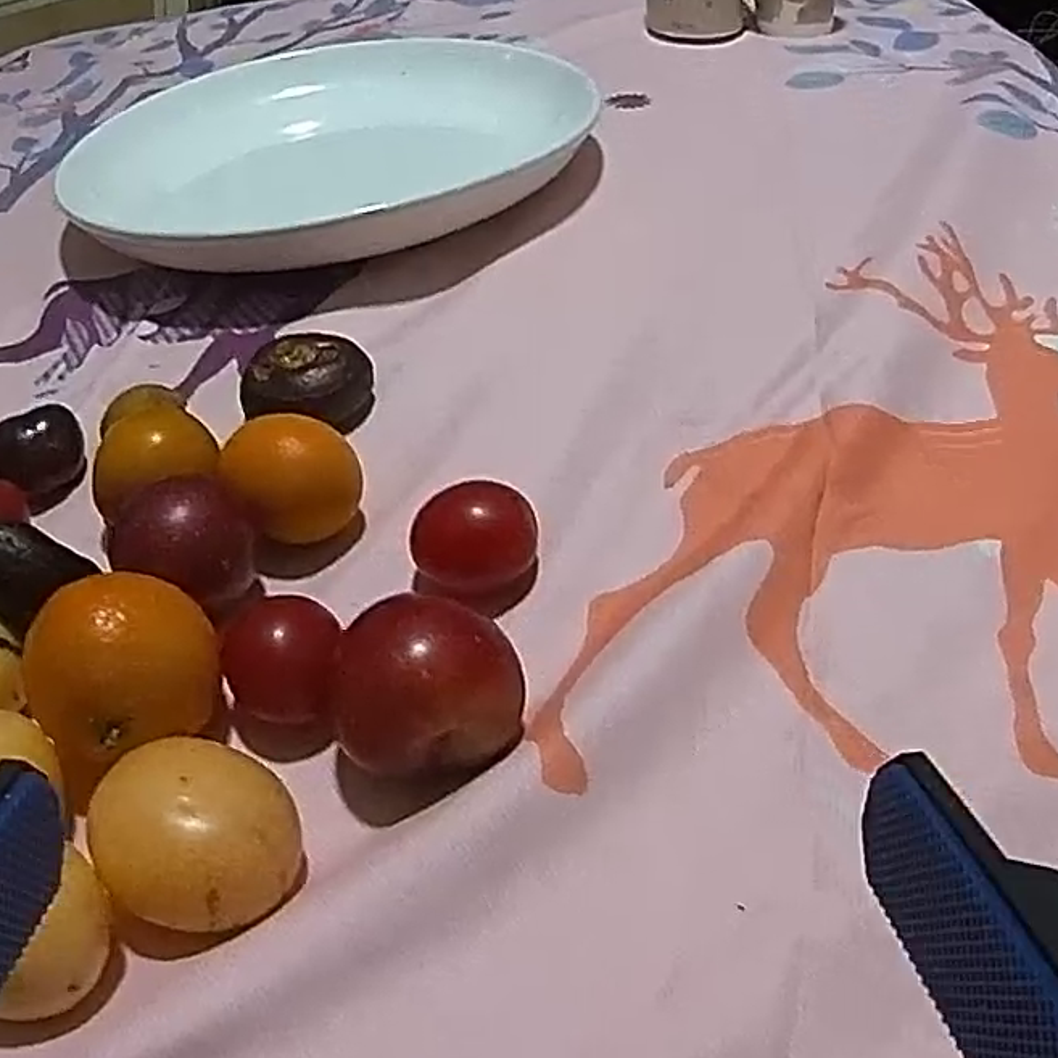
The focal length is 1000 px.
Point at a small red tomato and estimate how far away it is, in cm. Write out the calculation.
Pixel: (474, 541)
Edge pixels: (409, 537), (537, 537)
Size in pixels = 537 - 409 = 128 px
True size ~ 3.1 cm
Depth = focal length * true size / size in pixels = 1000 * 3.1 / 128 = 24.2 cm
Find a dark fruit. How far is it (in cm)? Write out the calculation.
Pixel: (303, 374)
Edge pixels: (244, 369), (372, 387)
Size in pixels = sqrt((372 - 244)**2 + (387 - 369)**2) = 129 px
True size ~ 4.1 cm
Depth = focal length * true size / size in pixels = 1000 * 4.1 / 129 = 31.8 cm
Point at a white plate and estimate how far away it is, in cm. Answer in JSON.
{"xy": [393, 142], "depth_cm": 47.8}
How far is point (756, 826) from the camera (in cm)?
18.7
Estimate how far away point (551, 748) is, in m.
0.20
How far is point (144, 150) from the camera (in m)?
0.48
